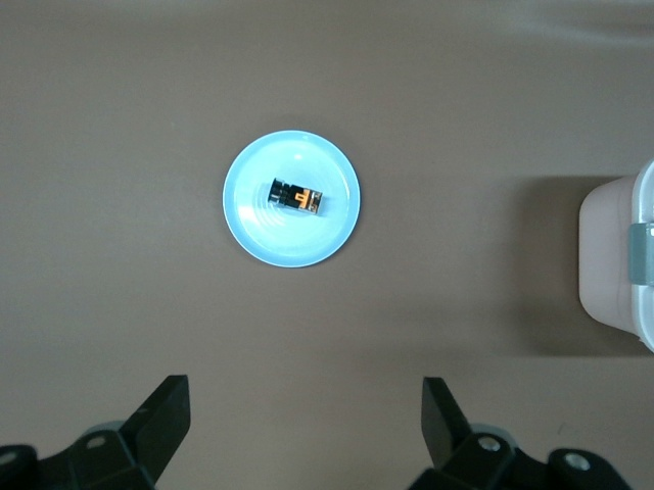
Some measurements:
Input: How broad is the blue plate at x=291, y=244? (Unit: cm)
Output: 18.8 centimetres
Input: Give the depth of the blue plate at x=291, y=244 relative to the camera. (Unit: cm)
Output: 55.0 centimetres
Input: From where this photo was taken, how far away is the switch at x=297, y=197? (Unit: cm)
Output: 51.8 centimetres
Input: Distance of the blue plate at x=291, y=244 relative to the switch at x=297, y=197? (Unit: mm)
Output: 70 millimetres
